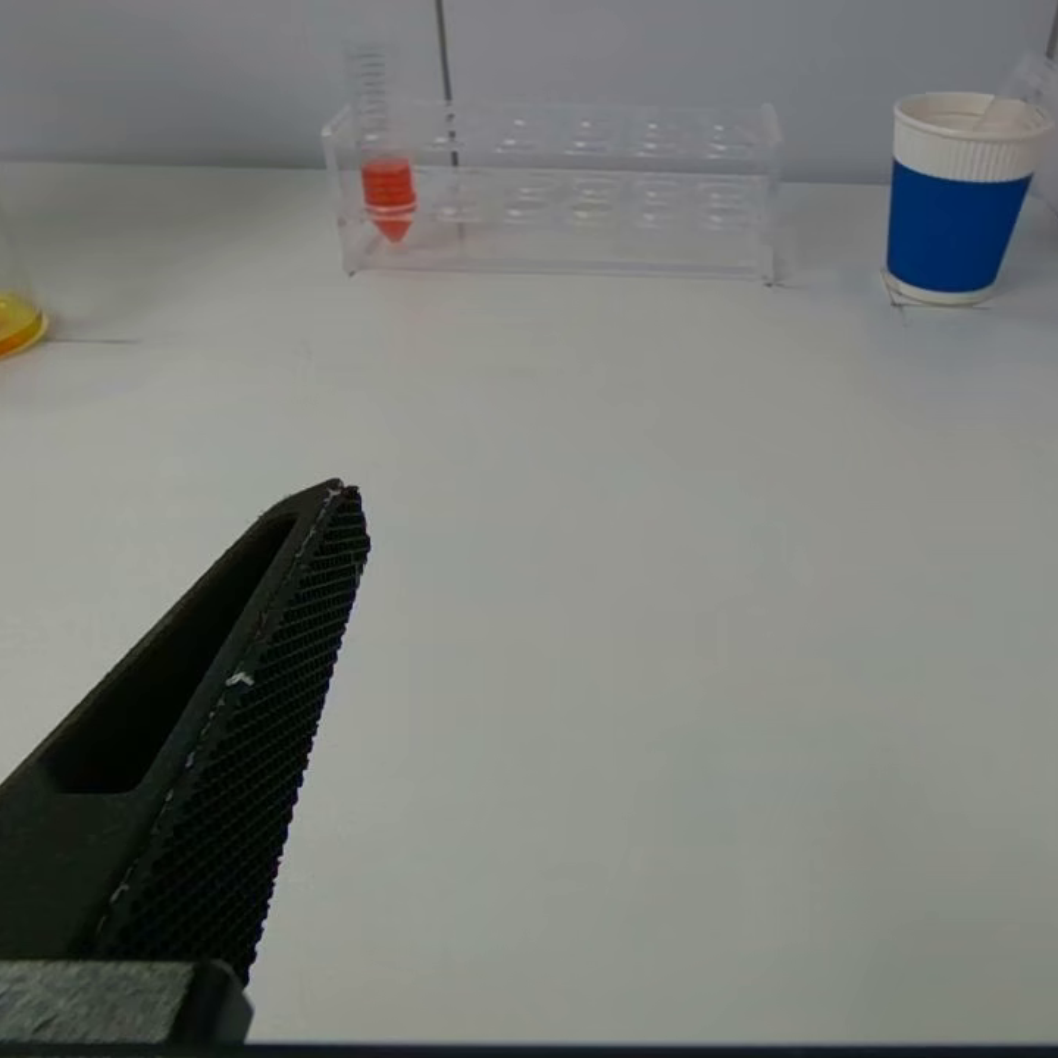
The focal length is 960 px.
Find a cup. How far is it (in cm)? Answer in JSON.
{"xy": [960, 159], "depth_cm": 45.1}
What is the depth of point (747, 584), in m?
0.329
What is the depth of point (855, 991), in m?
0.218
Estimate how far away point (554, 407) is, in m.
0.418
